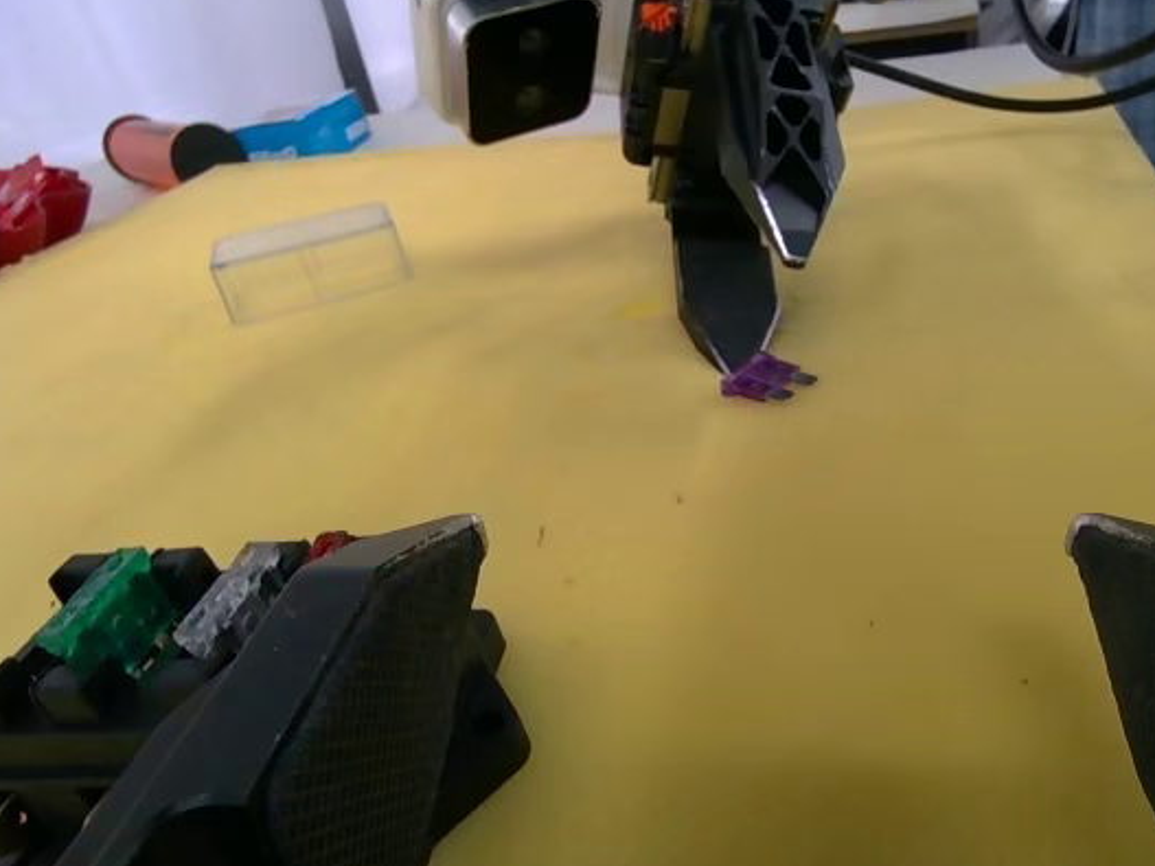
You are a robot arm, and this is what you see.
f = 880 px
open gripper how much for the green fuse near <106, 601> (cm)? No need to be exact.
2
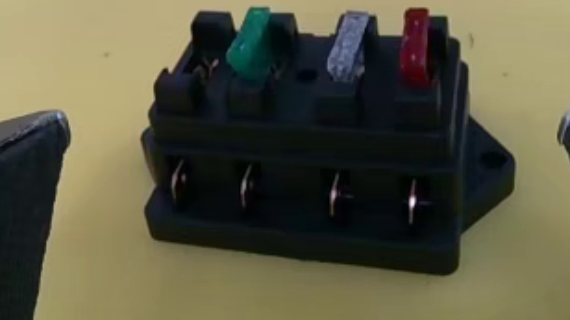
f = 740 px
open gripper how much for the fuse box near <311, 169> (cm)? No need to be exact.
5
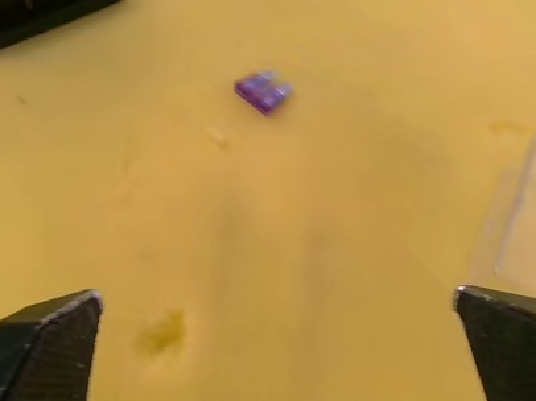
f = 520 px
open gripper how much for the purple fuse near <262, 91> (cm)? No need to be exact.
2
